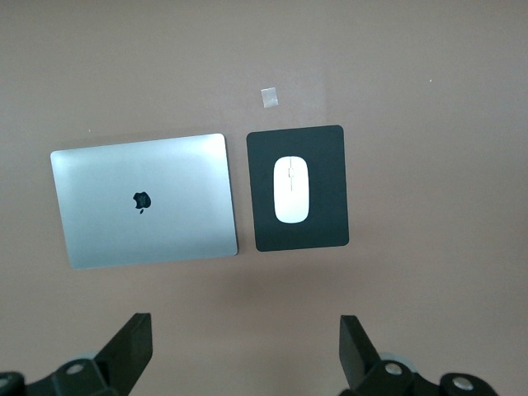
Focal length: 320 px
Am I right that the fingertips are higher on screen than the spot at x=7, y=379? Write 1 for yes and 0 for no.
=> 1.
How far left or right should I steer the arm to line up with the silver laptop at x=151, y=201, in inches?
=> 7 inches left or so.
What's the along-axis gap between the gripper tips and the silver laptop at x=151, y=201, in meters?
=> 0.39 meters along the approach axis.
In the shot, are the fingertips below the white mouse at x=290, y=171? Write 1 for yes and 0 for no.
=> 1.
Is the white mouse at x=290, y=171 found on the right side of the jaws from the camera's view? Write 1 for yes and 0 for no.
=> 1
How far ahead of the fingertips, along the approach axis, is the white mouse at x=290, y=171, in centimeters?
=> About 39 centimeters along the axis.
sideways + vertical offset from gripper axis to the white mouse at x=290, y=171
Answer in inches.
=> It's 2 inches right and 3 inches up.
